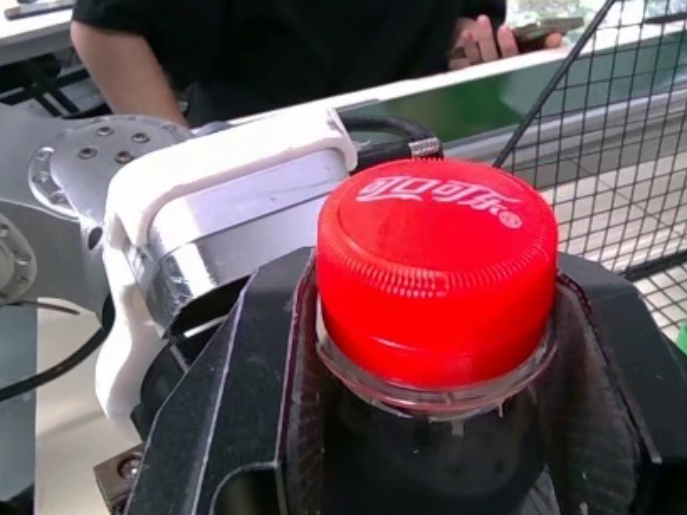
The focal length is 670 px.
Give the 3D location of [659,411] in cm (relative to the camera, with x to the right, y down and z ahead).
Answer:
(2.9, 1.4, 6.1)

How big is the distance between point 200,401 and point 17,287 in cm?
19.4

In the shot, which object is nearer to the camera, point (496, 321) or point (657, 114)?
point (496, 321)

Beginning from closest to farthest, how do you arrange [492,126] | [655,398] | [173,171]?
[655,398], [173,171], [492,126]

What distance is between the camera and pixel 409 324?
68 mm

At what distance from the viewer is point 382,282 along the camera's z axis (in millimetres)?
68

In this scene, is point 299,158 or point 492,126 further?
point 492,126

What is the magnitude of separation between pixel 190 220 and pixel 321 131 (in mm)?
31

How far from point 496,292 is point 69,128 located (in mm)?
208

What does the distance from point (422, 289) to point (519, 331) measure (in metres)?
0.013

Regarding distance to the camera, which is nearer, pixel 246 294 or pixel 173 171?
pixel 246 294

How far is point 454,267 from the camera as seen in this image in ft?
0.223

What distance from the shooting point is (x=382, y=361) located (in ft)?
0.235

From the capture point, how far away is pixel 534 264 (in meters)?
0.070

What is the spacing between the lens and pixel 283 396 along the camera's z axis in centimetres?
6.4

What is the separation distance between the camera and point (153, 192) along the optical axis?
12.8 centimetres

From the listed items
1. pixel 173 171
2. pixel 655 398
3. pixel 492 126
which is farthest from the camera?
pixel 492 126

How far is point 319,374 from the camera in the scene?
7.6 cm

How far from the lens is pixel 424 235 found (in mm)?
72

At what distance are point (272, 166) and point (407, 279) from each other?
0.234 feet

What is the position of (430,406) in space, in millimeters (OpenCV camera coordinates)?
(10, 16, 73)

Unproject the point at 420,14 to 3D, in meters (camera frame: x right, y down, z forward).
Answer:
(0.100, -0.313, 0.838)
